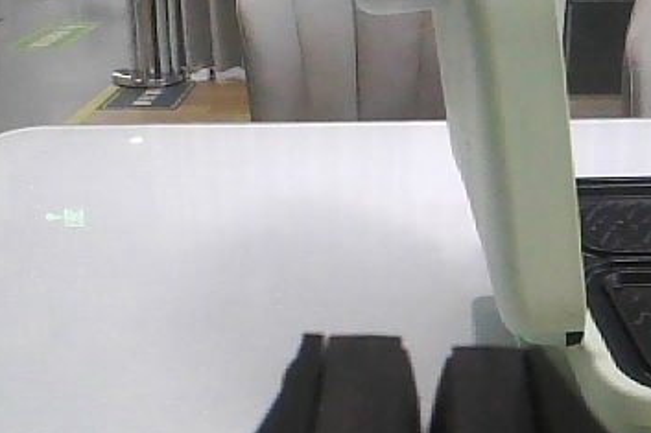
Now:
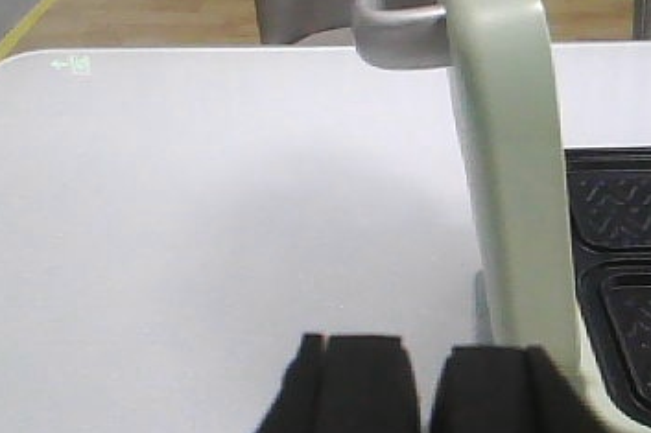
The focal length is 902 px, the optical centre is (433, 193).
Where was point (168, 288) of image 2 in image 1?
[156, 316]
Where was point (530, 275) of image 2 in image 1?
[533, 199]
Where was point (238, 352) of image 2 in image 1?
[227, 370]
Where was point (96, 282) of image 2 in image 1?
[81, 312]
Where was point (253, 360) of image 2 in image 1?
[242, 376]
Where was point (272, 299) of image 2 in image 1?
[263, 325]
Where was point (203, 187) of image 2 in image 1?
[196, 233]
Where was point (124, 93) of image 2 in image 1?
[120, 160]
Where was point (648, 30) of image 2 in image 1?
hidden
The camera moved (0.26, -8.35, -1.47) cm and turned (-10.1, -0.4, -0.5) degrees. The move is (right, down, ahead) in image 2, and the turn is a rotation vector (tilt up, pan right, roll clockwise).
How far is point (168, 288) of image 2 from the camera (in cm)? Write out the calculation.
In image 1: (156, 316)
Lens distortion: small
Corrected for the turn = (156, 316) rotated by (10.1, 0.4, 0.5) degrees = (165, 154)
Parallax in y = 154 - 288 = -134 px
Pixels from centre = 154 - 193 = -39 px
Depth = (focal length × move down - pixels from centre × move ahead) / parallax = (902 × (-8.35) - (-39) × (-1.47)) / (-134) = (-7531.7 - 57.33) / (-134) = -7589.03 / (-134) = 56.6 cm
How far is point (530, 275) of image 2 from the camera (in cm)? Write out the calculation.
In image 1: (533, 199)
Lens distortion: small
Corrected for the turn = (533, 199) rotated by (10.1, 0.4, 0.5) degrees = (542, 39)
Parallax in y = 39 - 275 = -236 px
Pixels from centre = 39 - 193 = -154 px
Depth = (focal length × move down - pixels from centre × move ahead) / parallax = (902 × (-8.35) - (-154) × (-1.47)) / (-236) = (-7531.7 - 226.38) / (-236) = -7758.08 / (-236) = 32.9 cm
